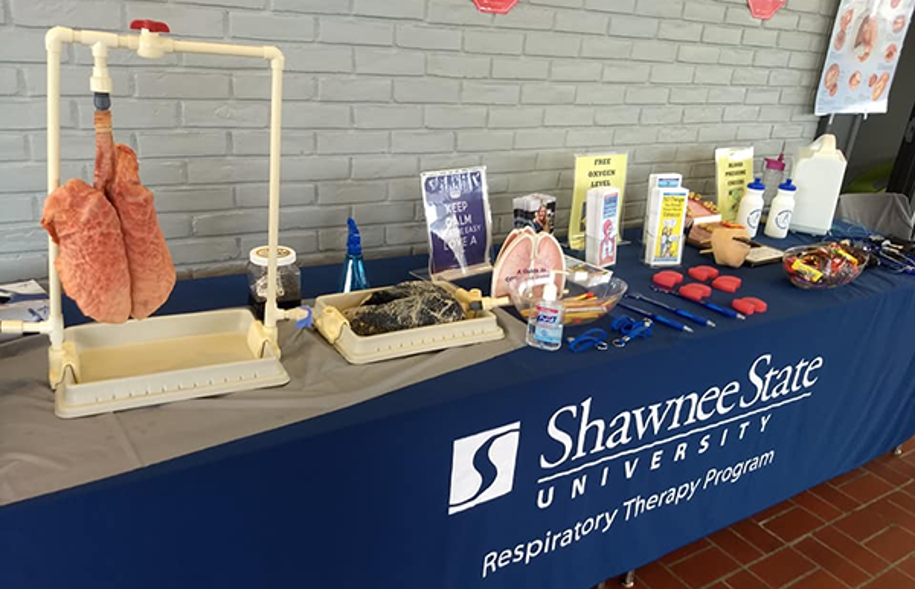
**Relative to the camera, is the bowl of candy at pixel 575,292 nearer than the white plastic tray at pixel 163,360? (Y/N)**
N

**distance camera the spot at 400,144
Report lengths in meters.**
2.074 meters

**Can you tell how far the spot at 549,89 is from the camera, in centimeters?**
225.2 centimeters

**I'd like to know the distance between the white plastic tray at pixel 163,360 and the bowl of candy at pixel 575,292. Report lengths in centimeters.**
81.5 centimeters

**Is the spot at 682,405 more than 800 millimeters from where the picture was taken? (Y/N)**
Y

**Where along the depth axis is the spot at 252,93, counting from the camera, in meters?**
1.859 meters

